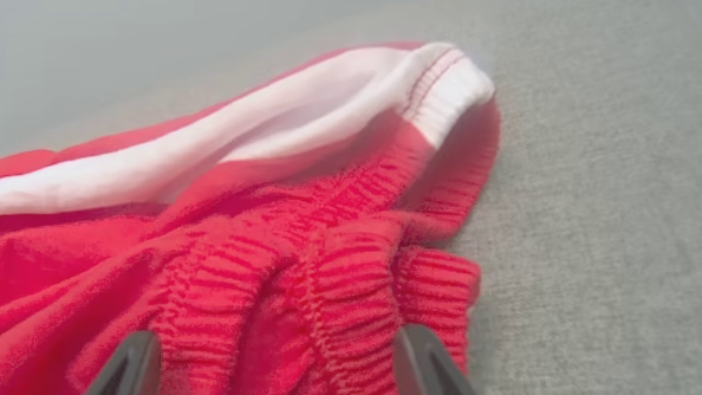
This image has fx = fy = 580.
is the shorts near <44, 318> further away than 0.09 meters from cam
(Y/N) Y
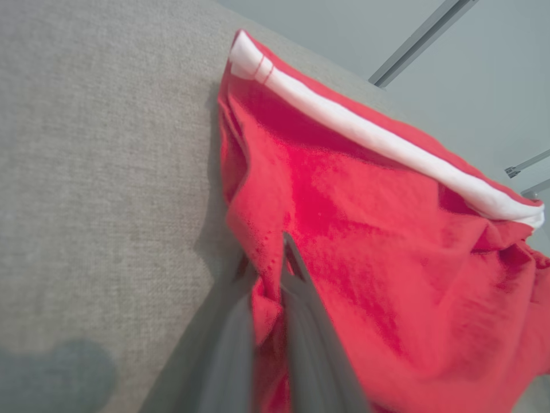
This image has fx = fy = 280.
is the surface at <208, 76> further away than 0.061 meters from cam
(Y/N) Y
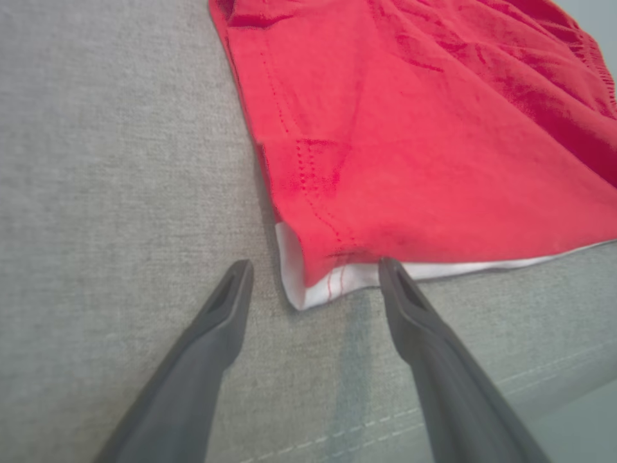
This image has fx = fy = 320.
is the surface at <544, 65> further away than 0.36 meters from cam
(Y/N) N
